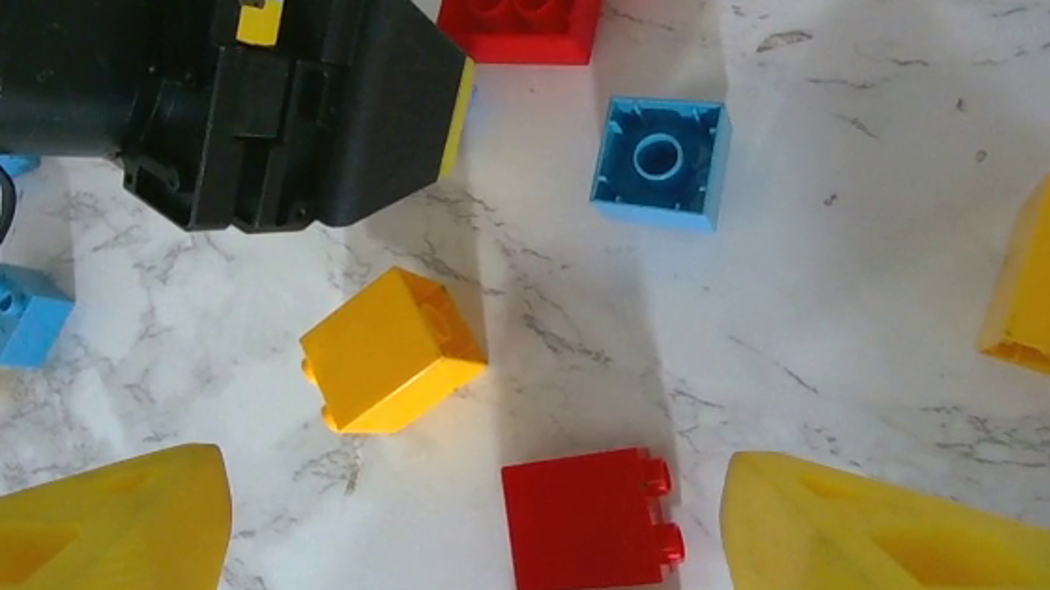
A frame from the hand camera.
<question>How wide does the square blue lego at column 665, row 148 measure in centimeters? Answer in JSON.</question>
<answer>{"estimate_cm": 3.3}</answer>
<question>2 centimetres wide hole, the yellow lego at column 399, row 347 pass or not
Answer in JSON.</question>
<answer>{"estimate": false}</answer>
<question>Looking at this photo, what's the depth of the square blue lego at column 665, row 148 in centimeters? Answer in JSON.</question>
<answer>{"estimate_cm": 20.1}</answer>
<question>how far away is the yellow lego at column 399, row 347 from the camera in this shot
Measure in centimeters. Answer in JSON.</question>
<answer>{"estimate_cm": 20.4}</answer>
